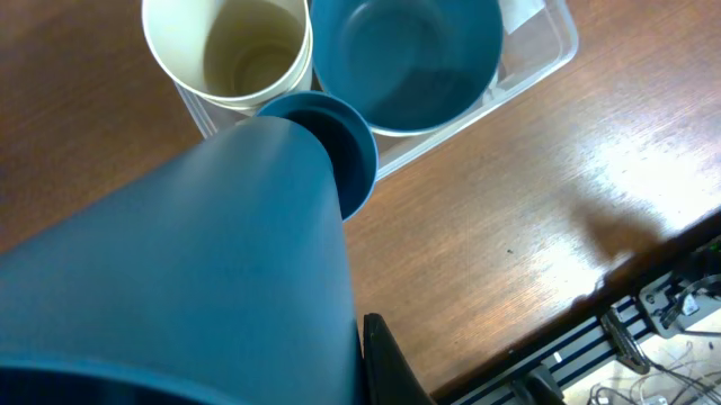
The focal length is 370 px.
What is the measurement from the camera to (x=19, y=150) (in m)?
0.40

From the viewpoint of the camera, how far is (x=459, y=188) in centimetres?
42.0

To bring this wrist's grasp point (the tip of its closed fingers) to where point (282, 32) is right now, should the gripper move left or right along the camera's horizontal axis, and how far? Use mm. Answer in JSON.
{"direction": "left", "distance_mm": 64}

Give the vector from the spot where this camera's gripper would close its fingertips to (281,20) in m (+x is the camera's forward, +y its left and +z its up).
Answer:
(0.180, 0.060, 0.172)

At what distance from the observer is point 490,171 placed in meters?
0.42

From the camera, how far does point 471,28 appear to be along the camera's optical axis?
1.129 feet

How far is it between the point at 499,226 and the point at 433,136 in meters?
0.17

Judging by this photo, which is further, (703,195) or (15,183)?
(703,195)

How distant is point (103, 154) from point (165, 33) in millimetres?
256

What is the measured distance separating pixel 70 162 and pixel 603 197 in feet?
2.00

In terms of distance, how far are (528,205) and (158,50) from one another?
1.282 feet

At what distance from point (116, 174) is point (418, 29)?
36.3 centimetres

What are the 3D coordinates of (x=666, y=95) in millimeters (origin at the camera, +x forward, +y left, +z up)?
(422, -355, 126)

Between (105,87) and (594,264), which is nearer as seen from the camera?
(105,87)

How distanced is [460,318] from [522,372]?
3.63 inches

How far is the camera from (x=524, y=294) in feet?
1.42

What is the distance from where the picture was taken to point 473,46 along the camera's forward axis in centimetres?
34.7

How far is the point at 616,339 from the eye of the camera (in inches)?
16.31

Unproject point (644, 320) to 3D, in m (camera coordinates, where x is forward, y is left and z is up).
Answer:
(0.419, -0.328, -0.135)

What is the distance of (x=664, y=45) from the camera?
417mm

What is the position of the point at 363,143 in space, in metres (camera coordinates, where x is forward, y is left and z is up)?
(0.225, -0.001, 0.037)

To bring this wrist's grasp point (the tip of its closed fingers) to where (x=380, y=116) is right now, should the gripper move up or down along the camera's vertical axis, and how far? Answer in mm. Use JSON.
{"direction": "up", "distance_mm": 123}

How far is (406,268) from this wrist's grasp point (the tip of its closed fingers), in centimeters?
33.6

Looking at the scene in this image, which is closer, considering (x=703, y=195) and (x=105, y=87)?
(x=105, y=87)

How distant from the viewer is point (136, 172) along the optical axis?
40.2 centimetres
